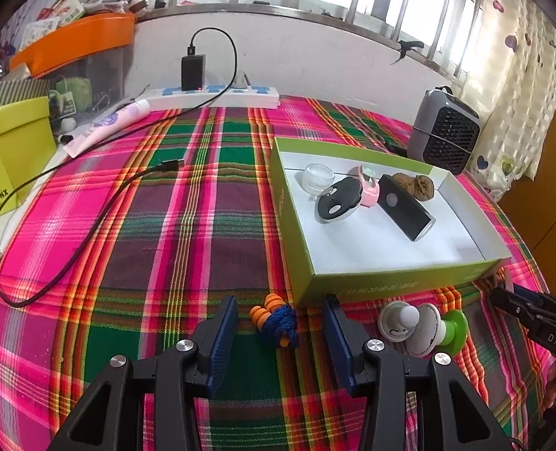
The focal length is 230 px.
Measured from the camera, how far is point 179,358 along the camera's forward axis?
66 mm

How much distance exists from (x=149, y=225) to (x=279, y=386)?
14.0 cm

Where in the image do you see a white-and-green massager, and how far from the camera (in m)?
(423,326), 0.106 m

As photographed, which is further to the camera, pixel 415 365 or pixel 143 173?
pixel 143 173

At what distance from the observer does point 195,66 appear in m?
0.31

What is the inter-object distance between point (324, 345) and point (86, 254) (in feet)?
0.57

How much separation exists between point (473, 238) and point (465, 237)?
0.01 metres

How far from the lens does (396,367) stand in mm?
59

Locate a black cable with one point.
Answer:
[93,231]

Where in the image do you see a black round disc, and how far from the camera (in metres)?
[337, 203], 0.166 metres

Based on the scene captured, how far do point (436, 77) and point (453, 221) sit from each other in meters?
0.58

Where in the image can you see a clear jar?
[318,178]

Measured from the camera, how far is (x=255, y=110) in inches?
13.81

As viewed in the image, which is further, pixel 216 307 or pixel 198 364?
pixel 216 307

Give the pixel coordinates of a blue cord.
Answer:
(277,322)

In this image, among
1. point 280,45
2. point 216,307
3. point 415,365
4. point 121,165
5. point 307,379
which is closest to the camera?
point 415,365

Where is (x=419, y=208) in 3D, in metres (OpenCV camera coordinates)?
(0.121, -0.016, 0.174)

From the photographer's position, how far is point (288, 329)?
0.334ft

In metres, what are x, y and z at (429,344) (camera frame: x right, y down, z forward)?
(0.085, 0.064, 0.097)

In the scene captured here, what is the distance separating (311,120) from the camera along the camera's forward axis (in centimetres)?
35.5

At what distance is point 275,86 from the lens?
49.6cm

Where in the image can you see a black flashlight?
(406, 208)

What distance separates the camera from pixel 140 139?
24.7 cm
